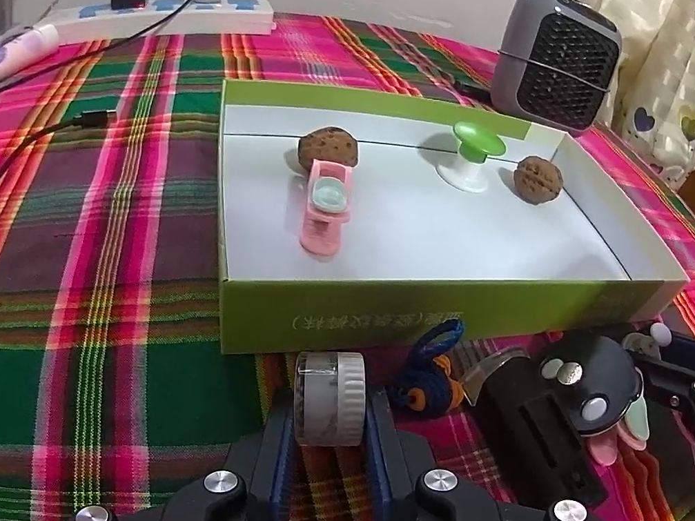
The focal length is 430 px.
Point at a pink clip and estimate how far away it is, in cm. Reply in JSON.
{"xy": [328, 181], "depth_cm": 17.3}
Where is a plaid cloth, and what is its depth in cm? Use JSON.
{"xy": [34, 387], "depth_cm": 11.5}
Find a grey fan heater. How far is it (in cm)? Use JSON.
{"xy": [559, 50], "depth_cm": 27.8}
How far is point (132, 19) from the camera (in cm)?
32.1
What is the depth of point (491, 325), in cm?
15.5
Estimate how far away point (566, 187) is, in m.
0.267
